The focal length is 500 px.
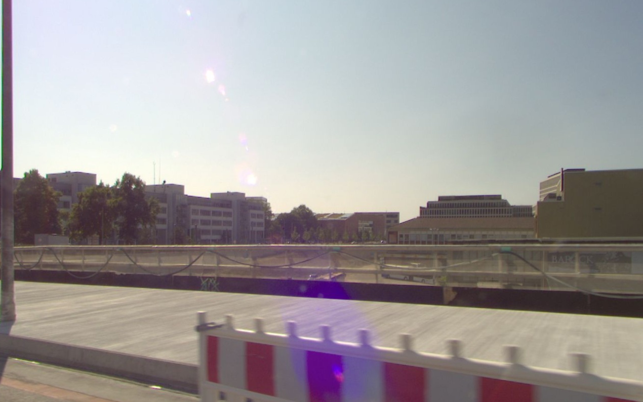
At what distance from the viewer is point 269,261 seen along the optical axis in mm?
12046

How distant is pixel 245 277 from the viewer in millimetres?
12380

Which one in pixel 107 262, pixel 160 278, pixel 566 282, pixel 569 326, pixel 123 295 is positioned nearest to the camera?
pixel 569 326

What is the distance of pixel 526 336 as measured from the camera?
6.74 meters

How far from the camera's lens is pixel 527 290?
9.36 m

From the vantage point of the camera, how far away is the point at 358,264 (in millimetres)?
10940

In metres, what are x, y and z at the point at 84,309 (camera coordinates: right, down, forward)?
(-4.66, 2.04, 9.33)

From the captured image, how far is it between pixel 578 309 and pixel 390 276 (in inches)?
137

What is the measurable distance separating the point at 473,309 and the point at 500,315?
26.7 inches

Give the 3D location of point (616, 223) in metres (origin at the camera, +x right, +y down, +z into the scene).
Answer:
(45.18, 3.45, 79.97)

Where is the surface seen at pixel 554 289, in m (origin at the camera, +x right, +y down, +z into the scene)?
(4.17, 1.55, 9.18)

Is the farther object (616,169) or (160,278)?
(616,169)

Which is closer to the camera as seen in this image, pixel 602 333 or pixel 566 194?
pixel 602 333

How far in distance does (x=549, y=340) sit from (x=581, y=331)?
0.80 metres

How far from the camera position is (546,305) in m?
9.17

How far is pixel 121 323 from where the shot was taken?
308 inches

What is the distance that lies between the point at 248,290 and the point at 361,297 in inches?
120

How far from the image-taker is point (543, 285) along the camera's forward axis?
922cm

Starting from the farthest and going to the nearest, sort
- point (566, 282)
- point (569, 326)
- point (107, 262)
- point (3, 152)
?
point (107, 262), point (566, 282), point (3, 152), point (569, 326)

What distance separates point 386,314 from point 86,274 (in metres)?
11.1

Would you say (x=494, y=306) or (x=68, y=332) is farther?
(x=494, y=306)

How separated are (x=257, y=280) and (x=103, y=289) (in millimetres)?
4243

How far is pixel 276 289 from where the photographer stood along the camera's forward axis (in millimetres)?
11865
